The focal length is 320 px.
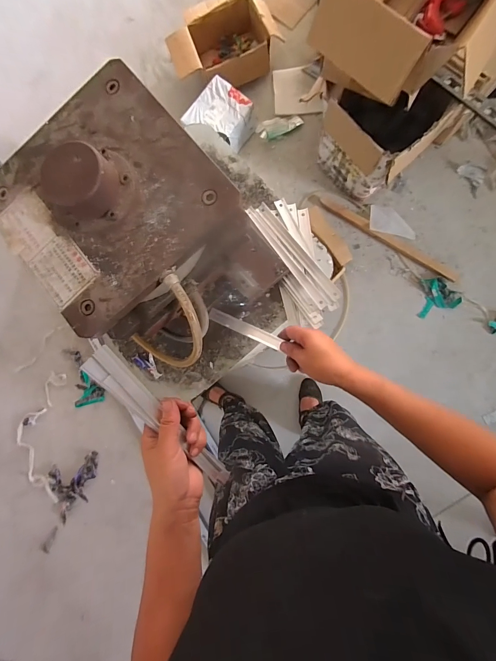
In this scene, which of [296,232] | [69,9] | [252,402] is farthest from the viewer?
[69,9]

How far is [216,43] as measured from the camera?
148.5cm

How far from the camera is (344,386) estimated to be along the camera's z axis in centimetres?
41.8

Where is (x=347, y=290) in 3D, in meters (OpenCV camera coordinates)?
(0.444, -0.178, 1.415)

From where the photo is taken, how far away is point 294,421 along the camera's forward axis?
1363 mm

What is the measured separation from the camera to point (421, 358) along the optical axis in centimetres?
128.5

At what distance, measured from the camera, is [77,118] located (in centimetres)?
34.7

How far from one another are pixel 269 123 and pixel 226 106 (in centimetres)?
23.8

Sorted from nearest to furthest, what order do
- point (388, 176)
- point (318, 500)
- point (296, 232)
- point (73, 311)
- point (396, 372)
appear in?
point (73, 311) → point (318, 500) → point (296, 232) → point (388, 176) → point (396, 372)

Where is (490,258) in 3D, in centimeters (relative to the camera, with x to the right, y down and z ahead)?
(105.6, -31.5, 137.9)

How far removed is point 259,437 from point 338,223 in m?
1.040

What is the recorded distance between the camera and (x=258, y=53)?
1.416m

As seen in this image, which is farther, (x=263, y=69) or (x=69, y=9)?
(x=69, y=9)

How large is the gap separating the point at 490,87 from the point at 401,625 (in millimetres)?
1643

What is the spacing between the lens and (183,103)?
149.2cm

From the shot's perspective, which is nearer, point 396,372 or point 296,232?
point 296,232

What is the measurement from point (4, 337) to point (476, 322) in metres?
2.412

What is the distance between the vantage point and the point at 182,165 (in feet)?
1.066

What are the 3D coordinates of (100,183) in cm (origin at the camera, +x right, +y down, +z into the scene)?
(-13.8, -13.7, 29.6)

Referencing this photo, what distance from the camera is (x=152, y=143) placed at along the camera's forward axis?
330 millimetres

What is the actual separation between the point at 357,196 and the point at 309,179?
0.238m

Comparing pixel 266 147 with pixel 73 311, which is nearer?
pixel 73 311

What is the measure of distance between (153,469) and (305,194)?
139.2 centimetres
